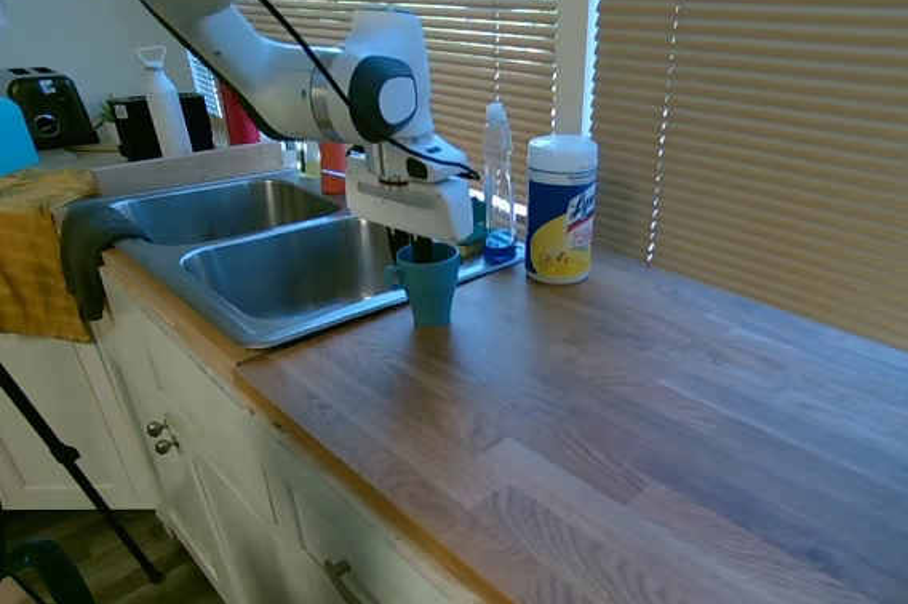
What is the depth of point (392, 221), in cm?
82.1
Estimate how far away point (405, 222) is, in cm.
80.8
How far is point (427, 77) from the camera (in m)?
0.720
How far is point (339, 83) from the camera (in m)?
0.618
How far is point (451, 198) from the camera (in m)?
0.741
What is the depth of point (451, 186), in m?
0.744
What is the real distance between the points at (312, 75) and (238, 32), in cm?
7.3
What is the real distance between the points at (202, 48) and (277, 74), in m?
0.080
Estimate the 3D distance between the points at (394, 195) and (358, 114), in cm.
17.7
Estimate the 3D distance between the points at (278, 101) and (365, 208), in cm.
20.8
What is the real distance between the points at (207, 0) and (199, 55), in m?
0.144
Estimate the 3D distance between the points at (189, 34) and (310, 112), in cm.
12.4
